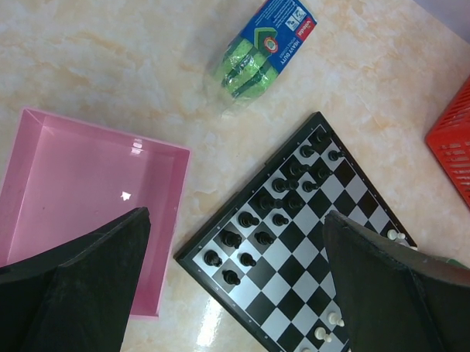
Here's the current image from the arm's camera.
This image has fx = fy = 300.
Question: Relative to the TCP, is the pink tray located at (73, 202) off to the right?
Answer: No.

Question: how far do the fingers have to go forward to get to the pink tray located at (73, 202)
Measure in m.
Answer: 0.103

